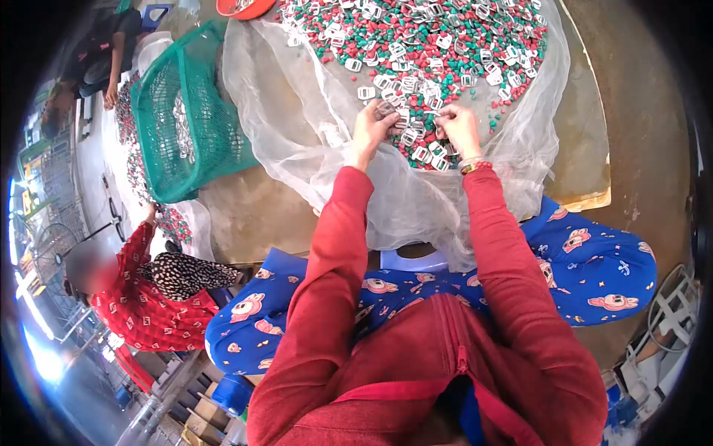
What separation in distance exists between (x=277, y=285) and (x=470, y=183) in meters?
0.365

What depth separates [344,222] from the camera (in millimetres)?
343

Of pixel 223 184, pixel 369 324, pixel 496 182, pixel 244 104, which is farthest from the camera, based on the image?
pixel 223 184

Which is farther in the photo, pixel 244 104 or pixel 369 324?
pixel 244 104

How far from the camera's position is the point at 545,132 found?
363 millimetres

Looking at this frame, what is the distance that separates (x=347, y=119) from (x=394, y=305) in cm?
40.3

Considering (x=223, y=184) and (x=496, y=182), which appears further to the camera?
(x=223, y=184)

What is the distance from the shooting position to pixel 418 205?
0.470 m

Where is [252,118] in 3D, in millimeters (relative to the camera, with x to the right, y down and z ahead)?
(-232, -233, 406)

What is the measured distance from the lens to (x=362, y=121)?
377mm

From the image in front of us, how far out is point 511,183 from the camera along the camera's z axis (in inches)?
13.88

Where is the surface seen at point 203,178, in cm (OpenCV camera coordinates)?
(-41.3, -12.8, 48.3)

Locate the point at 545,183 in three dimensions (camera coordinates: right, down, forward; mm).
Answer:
(466, -112, 429)

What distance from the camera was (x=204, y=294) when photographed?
0.639 metres

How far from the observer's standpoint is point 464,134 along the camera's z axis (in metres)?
0.341

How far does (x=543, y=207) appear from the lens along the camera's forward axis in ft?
1.062

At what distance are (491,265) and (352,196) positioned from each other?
9.42 inches

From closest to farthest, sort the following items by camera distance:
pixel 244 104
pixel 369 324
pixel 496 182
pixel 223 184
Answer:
pixel 496 182
pixel 369 324
pixel 244 104
pixel 223 184

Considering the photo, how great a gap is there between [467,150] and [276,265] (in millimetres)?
395

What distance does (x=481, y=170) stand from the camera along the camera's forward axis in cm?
32.5

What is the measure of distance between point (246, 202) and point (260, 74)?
0.394 m

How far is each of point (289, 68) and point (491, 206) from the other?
541 mm
